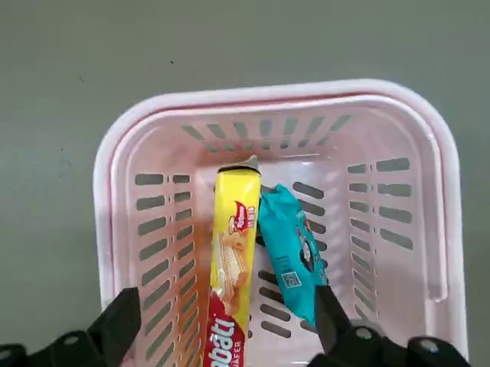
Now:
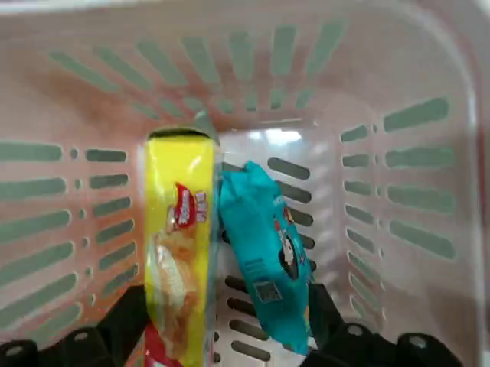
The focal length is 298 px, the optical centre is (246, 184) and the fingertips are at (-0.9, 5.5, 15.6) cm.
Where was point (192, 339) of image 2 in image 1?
[242, 303]
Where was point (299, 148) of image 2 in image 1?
[316, 175]
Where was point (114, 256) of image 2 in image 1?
[184, 250]
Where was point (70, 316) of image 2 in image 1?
[166, 287]
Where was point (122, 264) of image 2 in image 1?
[187, 257]
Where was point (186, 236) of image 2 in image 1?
[241, 236]
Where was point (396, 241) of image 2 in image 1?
[383, 241]
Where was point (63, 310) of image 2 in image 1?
[163, 283]
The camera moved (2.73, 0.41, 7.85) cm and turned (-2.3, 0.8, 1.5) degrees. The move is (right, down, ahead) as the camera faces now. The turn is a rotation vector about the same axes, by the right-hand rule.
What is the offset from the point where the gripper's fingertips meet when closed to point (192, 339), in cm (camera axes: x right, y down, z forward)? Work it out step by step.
In image 1: (242, 303)
Lens distortion: small
Without the rotation = (242, 303) rotated by (2.3, -0.8, -1.5) degrees = (241, 289)
Shift in y = 289 - 339 = -50 px
Pixels from centre = 289 - 184 = 105 px
Depth = (focal length · move down - pixels from centre · move ahead) / shift = (298 · 0.41 - 105 · 7.85) / (-50) = (122.18 - 824.25) / (-50) = -702.07 / (-50) = 14.0 cm
Right of the camera = (x - centre x) · depth / focal length = (192 - 246) · 14.0 / 298 = -2.5 cm
Down from the camera = (y - centre y) · depth / focal length = (339 - 184) · 14.0 / 298 = 7.3 cm
Offset = (right, down, depth) - fingertips = (-2.5, 7.3, 14.0) - (-0.9, 5.5, 15.6) = (-1.6, 1.8, -1.6) cm
Between the fingers? maybe
